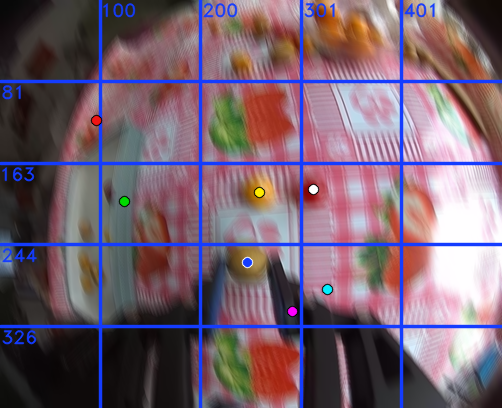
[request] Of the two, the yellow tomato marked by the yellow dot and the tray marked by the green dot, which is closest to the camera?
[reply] The yellow tomato.
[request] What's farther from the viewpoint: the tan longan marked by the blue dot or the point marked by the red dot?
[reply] The point marked by the red dot.
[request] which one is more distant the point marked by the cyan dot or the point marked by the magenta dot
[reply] The point marked by the cyan dot.
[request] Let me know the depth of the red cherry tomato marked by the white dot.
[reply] 128 mm.
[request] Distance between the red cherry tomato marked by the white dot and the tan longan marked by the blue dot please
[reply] 66 mm.
